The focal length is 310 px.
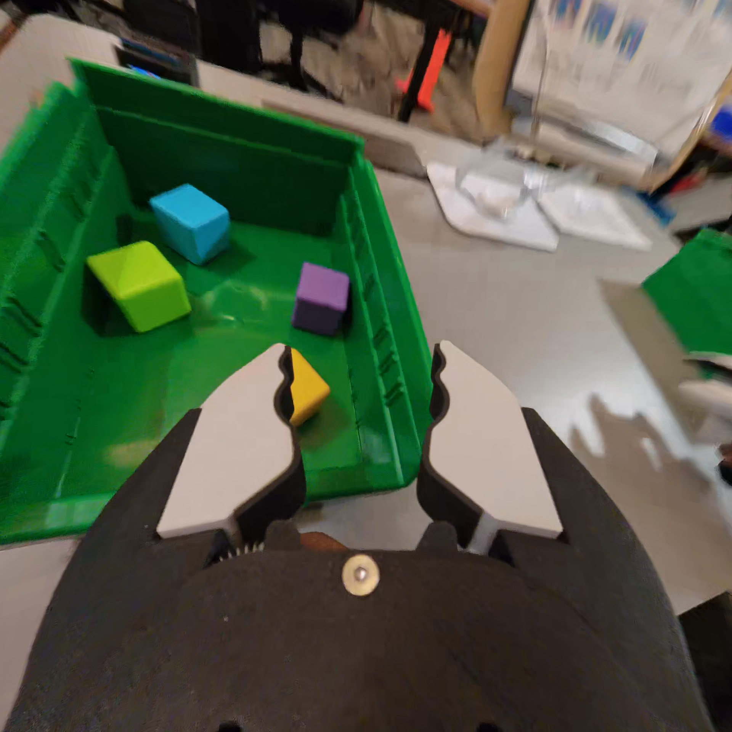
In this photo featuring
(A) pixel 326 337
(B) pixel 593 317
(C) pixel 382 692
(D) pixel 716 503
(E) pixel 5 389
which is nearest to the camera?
(C) pixel 382 692

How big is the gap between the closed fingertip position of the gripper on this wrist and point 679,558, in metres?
0.385

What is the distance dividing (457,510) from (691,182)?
4030 millimetres

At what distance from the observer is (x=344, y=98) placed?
2.227 meters

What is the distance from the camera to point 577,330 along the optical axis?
0.428 meters

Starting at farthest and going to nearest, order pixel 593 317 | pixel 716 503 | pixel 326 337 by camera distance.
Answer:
pixel 593 317, pixel 716 503, pixel 326 337

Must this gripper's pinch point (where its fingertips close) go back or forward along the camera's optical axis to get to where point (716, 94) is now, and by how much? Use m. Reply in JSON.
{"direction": "forward", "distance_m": 0.227}

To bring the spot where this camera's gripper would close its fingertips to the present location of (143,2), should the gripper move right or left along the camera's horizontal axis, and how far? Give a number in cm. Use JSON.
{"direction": "left", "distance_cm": 23.7}

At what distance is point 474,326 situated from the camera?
1.192ft

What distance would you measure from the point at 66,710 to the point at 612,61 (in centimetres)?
54.2

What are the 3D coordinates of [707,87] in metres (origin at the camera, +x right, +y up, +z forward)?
(0.403, 0.328, 0.362)

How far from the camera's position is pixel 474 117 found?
2910 millimetres

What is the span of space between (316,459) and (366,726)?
0.197 meters

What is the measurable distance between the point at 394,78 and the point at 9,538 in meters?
3.750

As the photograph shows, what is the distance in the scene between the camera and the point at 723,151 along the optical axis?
6.612ft

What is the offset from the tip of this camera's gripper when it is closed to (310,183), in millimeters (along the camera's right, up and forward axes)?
(-52, 168, 155)

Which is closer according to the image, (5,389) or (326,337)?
(5,389)

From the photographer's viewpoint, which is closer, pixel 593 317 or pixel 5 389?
pixel 5 389

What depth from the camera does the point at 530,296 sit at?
0.433m

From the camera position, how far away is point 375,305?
0.774ft

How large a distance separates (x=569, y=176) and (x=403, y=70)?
139.16 inches

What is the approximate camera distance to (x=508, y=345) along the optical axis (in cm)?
36.6

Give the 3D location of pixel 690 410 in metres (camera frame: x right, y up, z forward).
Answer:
(0.443, -0.060, 0.419)

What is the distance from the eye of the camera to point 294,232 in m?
0.337

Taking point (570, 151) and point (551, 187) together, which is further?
point (551, 187)

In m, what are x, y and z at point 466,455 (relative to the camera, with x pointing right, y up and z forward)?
(0.025, -0.022, 0.075)

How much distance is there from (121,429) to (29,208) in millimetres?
132
